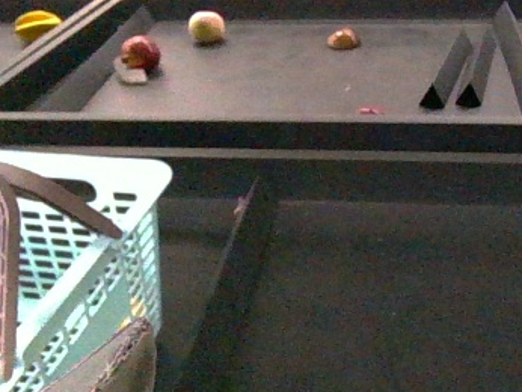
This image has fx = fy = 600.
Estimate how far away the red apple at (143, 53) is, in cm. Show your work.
True size ≈ 8.1 cm
Endpoints: (121, 48), (160, 57)
Size in pixels = √((160 − 121)² + (57 − 48)²) = 40 px
Distance from the camera = focal length × true size ÷ size in pixels = 600 × 8.1 ÷ 40 = 121.5 cm
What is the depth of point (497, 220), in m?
0.817
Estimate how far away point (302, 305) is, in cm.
68.7
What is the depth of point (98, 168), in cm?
54.4
